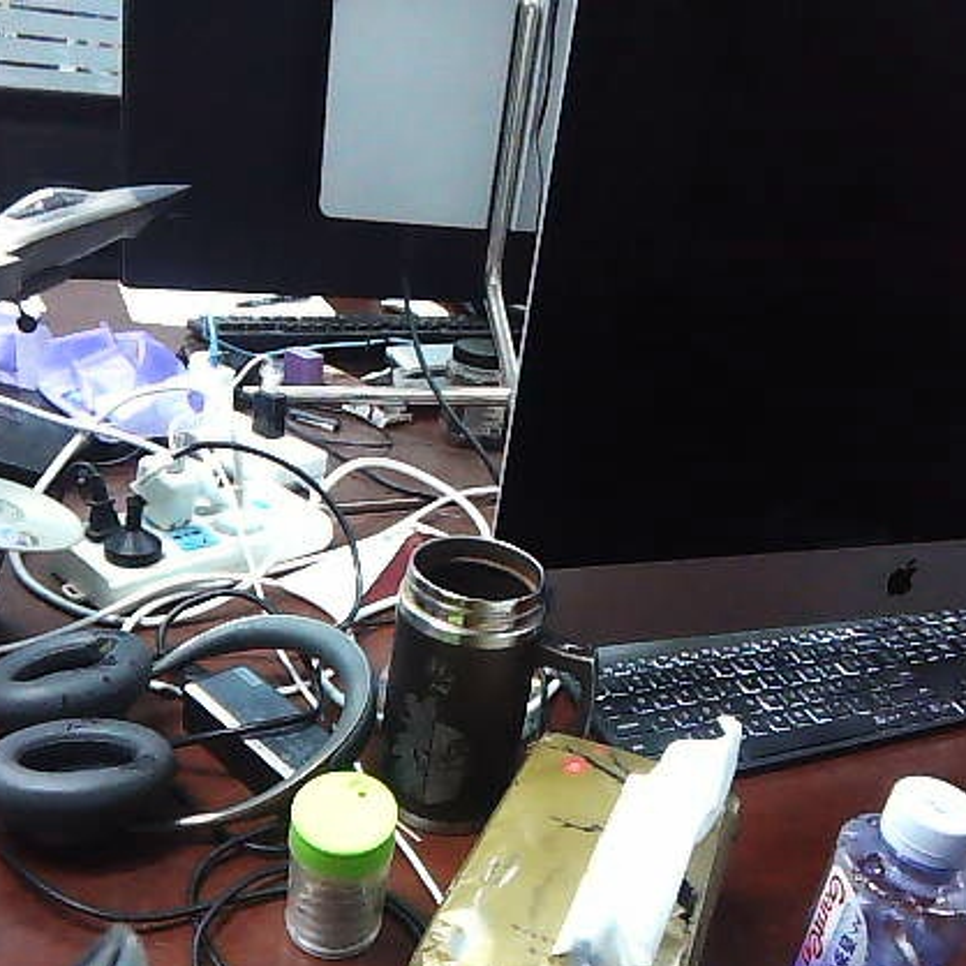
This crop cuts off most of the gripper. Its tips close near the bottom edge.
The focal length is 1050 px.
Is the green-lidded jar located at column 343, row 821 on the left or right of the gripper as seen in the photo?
left
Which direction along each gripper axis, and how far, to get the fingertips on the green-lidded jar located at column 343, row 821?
0.045 m to the left, 0.285 m down and 0.292 m forward
